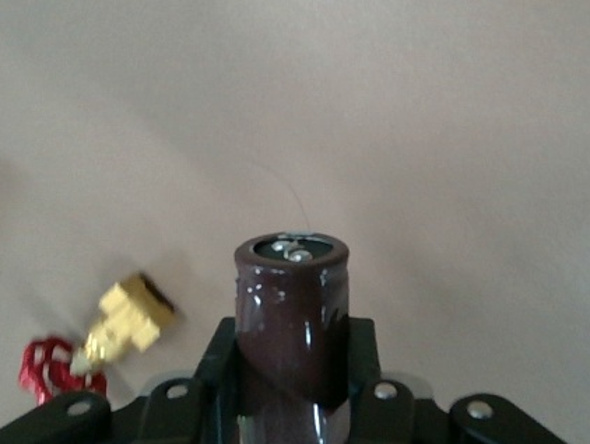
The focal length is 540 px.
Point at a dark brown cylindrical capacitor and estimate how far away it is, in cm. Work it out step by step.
Pixel: (291, 275)
Edges: (242, 361), (345, 360)
Span in the image = √((345 − 242)² + (361 − 360)²) = 103 px
Actual span ≈ 2.6 cm
Distance = focal length × actual span ÷ span in the image = 540 × 2.6 ÷ 103 = 13.6 cm
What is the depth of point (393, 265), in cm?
27.2
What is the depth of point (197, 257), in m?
0.29
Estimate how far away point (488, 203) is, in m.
0.26
